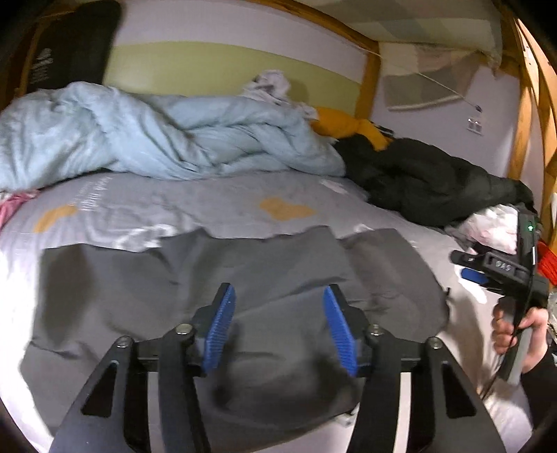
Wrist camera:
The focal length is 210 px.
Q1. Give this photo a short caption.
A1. Grippers over dark fabric indoors

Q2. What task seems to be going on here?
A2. Someone seems to be using hand-held grippers to spread out or fold a piece of clothing.

Q3. Let me know how far beyond pixel x=385, y=344 the black jacket at pixel x=428, y=177 sits along the viewing direction. Use centimetres. Leave out the unit.
A3. 42.3

Q4. Give me the depth of the pale blue duvet at pixel x=156, y=136. Use centimetres. Leave out the unit.
A4. 47.5

Q5. What's the z-distance of pixel x=155, y=169 from the camera? Use centimetres. Leave out the unit.
A5. 51.3

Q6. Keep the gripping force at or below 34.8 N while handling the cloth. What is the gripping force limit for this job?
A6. 34.8 N

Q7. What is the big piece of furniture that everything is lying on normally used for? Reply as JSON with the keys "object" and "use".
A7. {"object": "bed", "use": "sleeping"}

